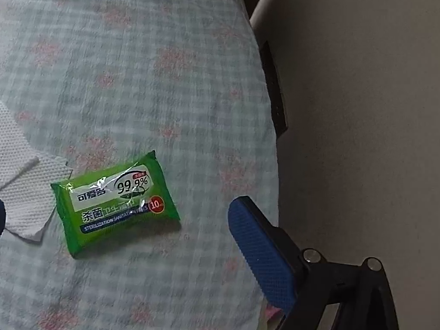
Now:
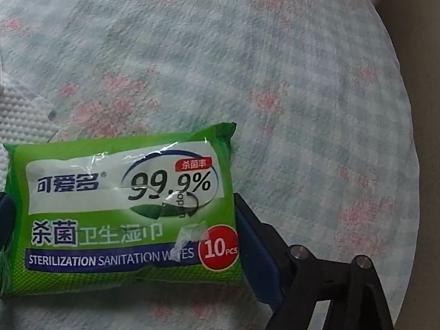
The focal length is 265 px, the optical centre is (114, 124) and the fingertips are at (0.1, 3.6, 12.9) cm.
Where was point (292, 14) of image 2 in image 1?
[182, 69]
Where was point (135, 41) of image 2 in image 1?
[96, 116]
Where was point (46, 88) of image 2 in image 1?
[59, 151]
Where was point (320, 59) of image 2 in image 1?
[199, 97]
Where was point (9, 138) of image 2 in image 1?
[49, 180]
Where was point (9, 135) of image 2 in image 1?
[48, 178]
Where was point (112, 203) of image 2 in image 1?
[112, 196]
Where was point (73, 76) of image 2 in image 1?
[71, 143]
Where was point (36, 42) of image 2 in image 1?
[44, 126]
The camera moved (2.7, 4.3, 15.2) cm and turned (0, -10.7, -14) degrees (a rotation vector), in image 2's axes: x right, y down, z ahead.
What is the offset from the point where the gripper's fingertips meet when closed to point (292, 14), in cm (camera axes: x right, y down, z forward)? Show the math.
Match in image 1: (182, 69)
Lens distortion: too large to triangulate
Depth by eye: about 15.1 cm
Right of the camera: about 13.3 cm
Down from the camera: about -8.2 cm
From the fingertips = (right, down, depth) - fingertips = (13.3, -8.2, 15.1) - (0.1, 3.6, 12.9) = (13.2, -11.8, 2.2) cm
Between the fingers? no
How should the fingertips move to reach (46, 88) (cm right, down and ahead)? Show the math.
Match in image 1: (59, 151)
Lens distortion: small
Without the rotation = (59, 151) rotated by (0, 10.7, 14) degrees = (104, 143)
Disparity in x = 104 - 46 = 58 px
Pixels from centre = 104 - 114 = -10 px
Depth = (focal length * move right - pixels from centre * move ahead) / disparity = (265 * 2.7 - (-10) * 15.2) / 58 = (715.5 - (-152)) / 58 = 867.5 / 58 = 15.0 cm
Right of the camera: about -4.0 cm
Down from the camera: about -2.1 cm
From the fingertips = (right, down, depth) - fingertips = (-4.0, -2.1, 15.0) - (0.1, 3.6, 12.9) = (-4.1, -5.7, 2.1) cm
Between the fingers? no
